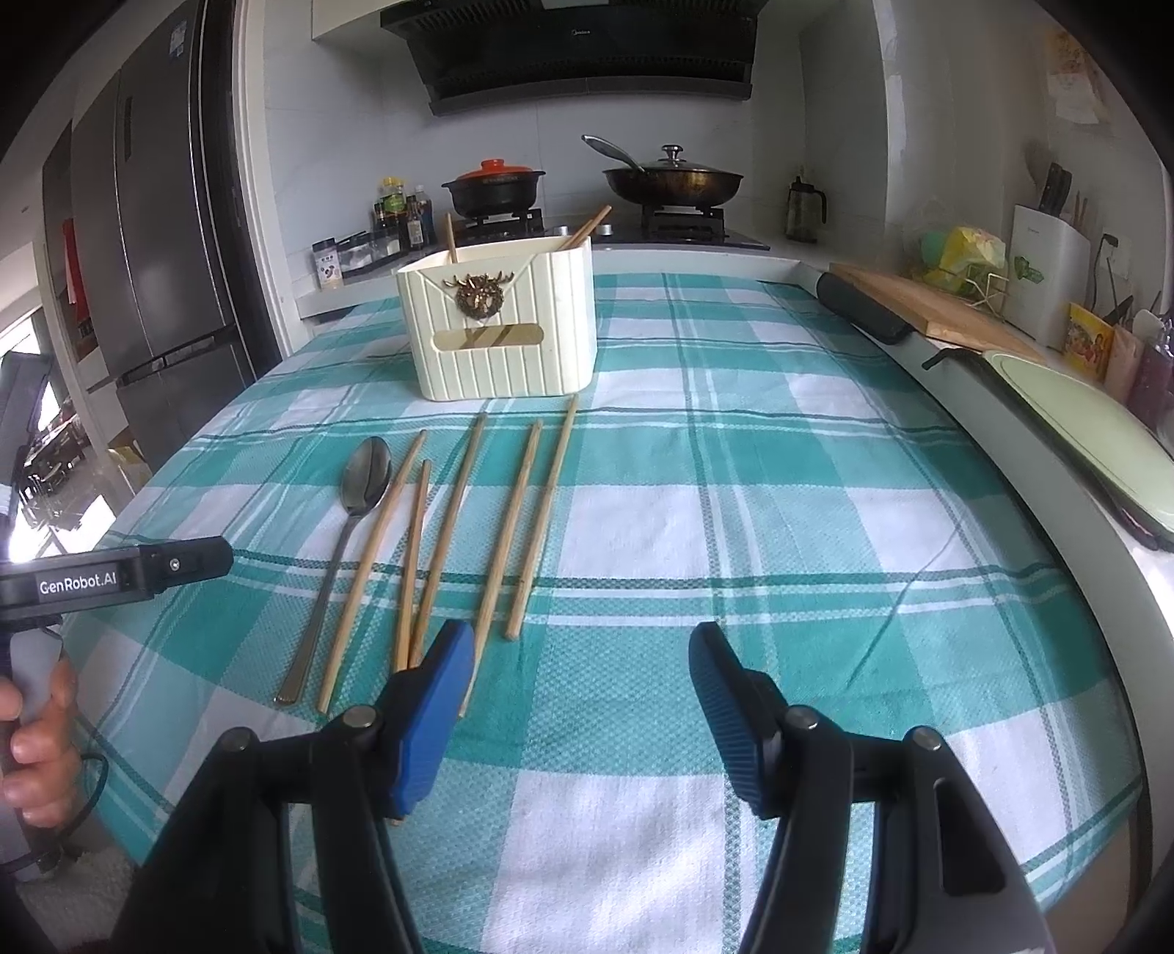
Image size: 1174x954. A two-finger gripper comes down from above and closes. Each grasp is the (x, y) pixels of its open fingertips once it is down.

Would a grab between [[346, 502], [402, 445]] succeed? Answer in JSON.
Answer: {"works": false, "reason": "slips"}

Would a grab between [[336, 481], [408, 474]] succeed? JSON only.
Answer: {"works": true}

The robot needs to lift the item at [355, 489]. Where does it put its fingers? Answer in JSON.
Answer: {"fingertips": [[334, 484], [405, 479]]}

